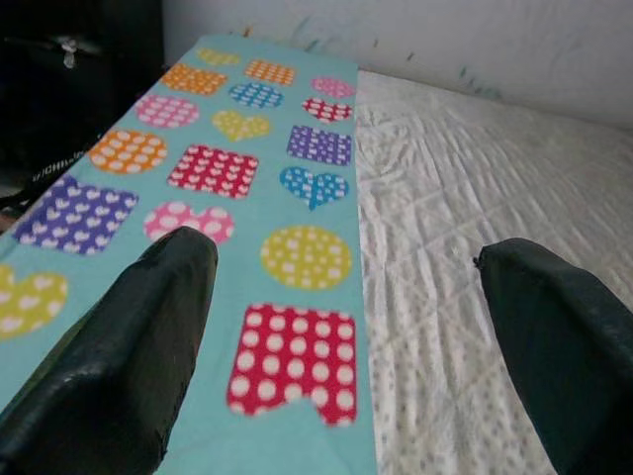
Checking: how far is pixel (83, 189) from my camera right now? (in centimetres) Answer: 60.9 cm
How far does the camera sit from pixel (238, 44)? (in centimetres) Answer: 118.7 cm
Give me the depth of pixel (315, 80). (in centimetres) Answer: 110.4 cm
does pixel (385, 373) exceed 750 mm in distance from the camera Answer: No
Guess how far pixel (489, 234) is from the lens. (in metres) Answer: 0.727 m
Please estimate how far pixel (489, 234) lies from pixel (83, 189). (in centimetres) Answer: 68.3 cm
